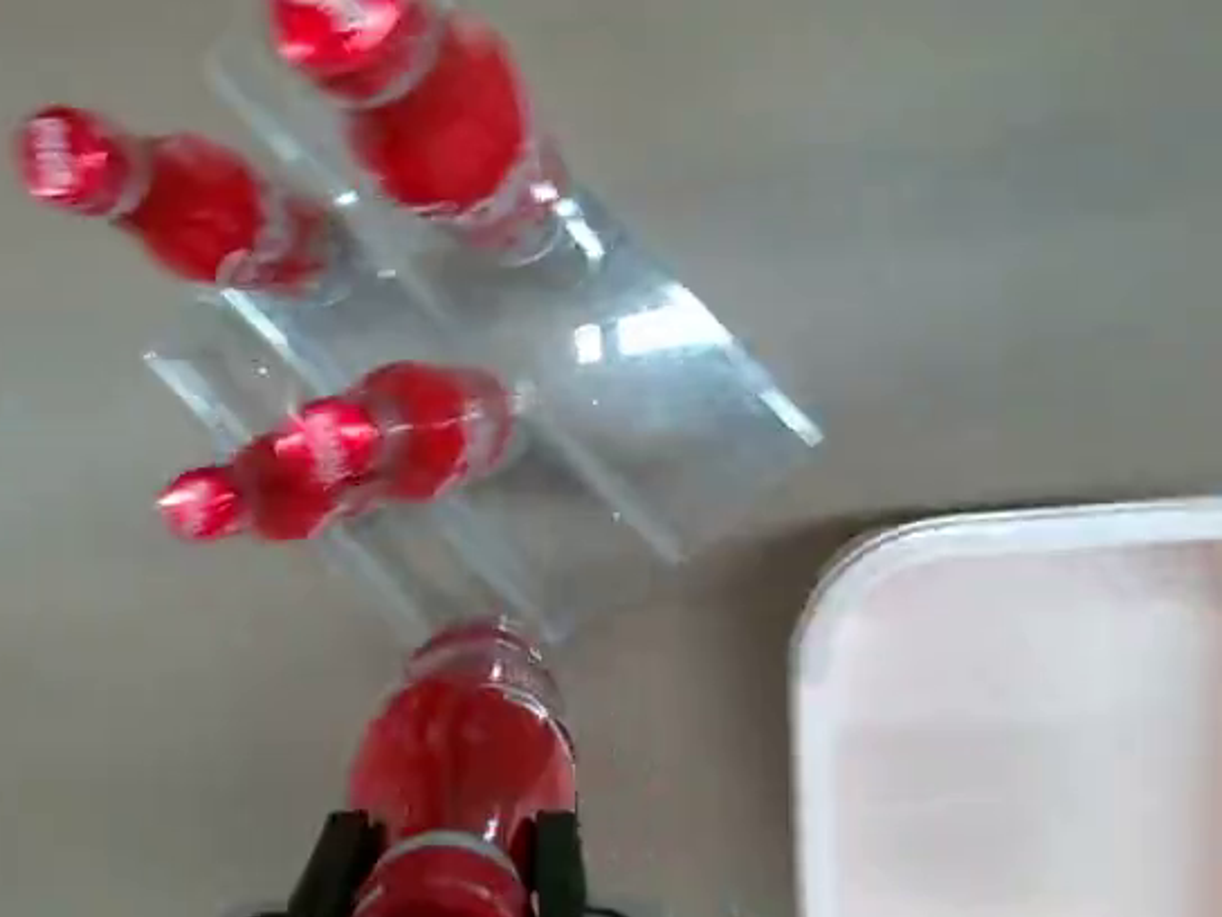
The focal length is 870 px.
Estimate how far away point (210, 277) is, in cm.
33.0
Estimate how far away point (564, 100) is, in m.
0.47
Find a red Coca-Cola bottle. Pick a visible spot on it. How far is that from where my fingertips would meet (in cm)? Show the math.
Where the fingertips would meet: at (458, 848), depth ≈ 15.6 cm
Red Coca-Cola bottle: at (221, 225), depth ≈ 30.9 cm
Forward = object depth − fingertip depth = 30.9 − 15.6 = 15.3 cm
Right of the fingertips ≈ -9.3 cm
Down from the fingertips ≈ -16.8 cm
Straight-line distance = √(forward² + right² + down²) = √(15.3² + (-9.3)² + (-16.8)²) = 24.6 cm
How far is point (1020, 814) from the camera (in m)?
0.48
